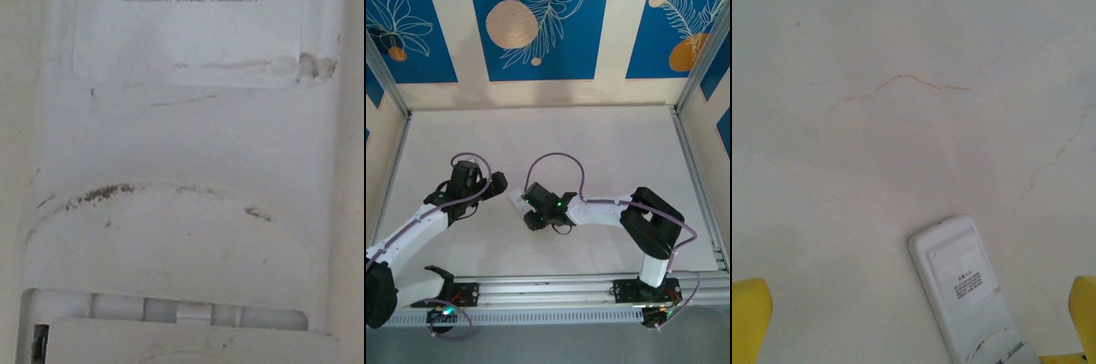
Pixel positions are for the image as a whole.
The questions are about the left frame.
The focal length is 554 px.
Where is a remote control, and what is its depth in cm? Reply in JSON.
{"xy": [186, 140], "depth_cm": 9.4}
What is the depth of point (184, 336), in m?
0.087
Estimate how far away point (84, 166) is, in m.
0.096
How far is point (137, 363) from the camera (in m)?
0.086
